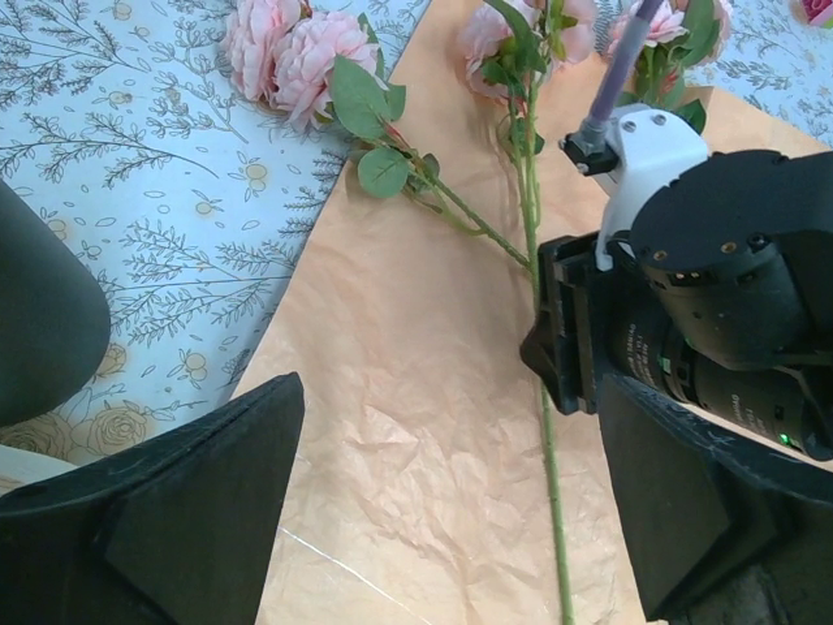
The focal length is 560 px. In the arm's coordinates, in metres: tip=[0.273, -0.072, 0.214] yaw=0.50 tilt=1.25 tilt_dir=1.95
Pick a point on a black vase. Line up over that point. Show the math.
Black vase: pixel (7, 306)
Going straight down, the gripper lands at: (342, 462)
Gap right in the image ≈ -0.141 m
Gap up in the image ≈ 0.042 m
Image right, in the arm's axes = (cos(yaw), sin(yaw)) = (cos(0.50), sin(0.50)) = (0.878, 0.479)
Image up, in the arm's axes = (-sin(yaw), cos(yaw)) = (-0.479, 0.878)
Move = gap right * image right + gap up * image up = -0.141 * (0.878, 0.479) + 0.042 * (-0.479, 0.878) = (-0.144, -0.031) m
Target = tip + move = (0.273, -0.072) + (-0.144, -0.031) = (0.129, -0.103) m
Distance to move = sqrt((-0.144)^2 + (-0.031)^2) = 0.147 m
Already lined up (within 0.02 m)? 0.147 >= 0.02, so no
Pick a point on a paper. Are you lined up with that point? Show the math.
Paper: pixel (417, 537)
Going straight down, the gripper lands at: (342, 462)
Gap right in the image ≈ 0.047 m
Gap up in the image ≈ -0.039 m
Image right, in the arm's axes = (cos(yaw), sin(yaw)) = (cos(0.50), sin(0.50)) = (0.878, 0.479)
Image up, in the arm's axes = (-sin(yaw), cos(yaw)) = (-0.479, 0.878)
Move = gap right * image right + gap up * image up = 0.047 * (0.878, 0.479) + (-0.039) * (-0.479, 0.878) = (0.060, -0.012) m
Target = tip + move = (0.273, -0.072) + (0.060, -0.012) = (0.333, -0.084) m
Distance to move = sqrt(0.060^2 + (-0.012)^2) = 0.061 m
Lined up (within 0.02 m)? 0.061 >= 0.02, so no
